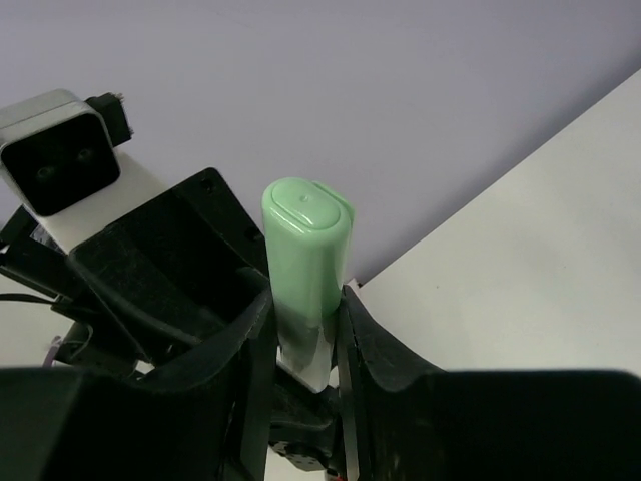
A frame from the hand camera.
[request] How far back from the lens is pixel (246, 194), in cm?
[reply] around 60.0 cm
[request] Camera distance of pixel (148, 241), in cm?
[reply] around 17.4 cm
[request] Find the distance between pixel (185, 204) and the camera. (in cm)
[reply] around 18.6 cm
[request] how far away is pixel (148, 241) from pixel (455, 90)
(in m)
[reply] around 0.488 m
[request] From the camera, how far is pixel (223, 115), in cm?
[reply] around 52.7 cm
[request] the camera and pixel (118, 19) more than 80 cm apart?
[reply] nope
